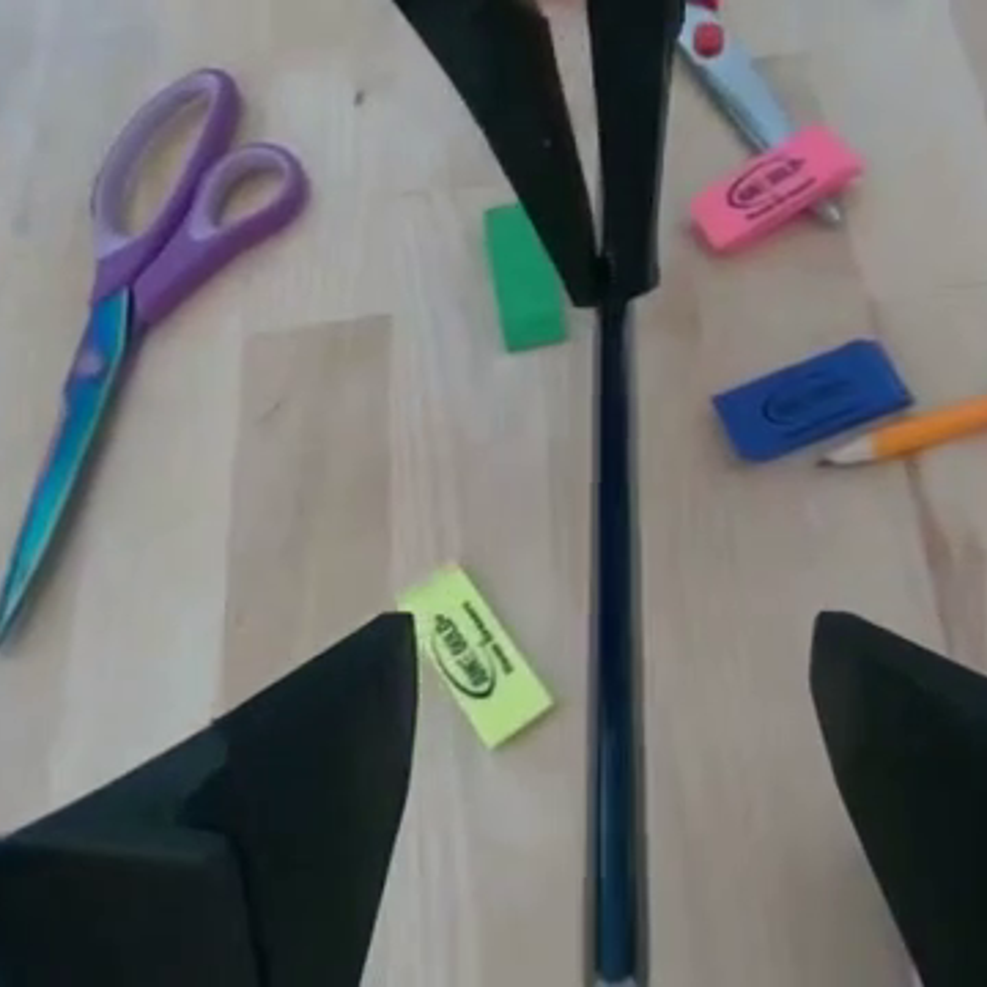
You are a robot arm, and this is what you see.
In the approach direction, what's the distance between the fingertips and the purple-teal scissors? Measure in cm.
about 18.8 cm

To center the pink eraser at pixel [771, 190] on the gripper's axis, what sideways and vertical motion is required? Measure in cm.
right by 5.7 cm, up by 5.3 cm

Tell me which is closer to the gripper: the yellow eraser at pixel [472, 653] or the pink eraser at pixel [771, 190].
the yellow eraser

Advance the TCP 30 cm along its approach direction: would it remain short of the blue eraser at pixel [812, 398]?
nope

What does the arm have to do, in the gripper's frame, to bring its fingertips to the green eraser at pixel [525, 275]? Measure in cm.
left by 1.5 cm, up by 2.8 cm, forward by 17.7 cm

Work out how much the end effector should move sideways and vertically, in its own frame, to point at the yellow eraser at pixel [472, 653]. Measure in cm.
left by 2.7 cm, down by 5.7 cm

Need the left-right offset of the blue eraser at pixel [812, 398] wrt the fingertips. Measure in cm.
right by 6.2 cm

